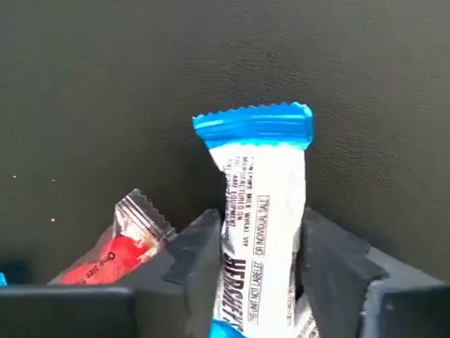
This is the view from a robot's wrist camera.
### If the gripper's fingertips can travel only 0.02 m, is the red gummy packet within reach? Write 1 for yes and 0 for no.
0

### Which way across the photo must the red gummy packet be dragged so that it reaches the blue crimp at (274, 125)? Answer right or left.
right

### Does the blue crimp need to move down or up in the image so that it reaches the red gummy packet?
down

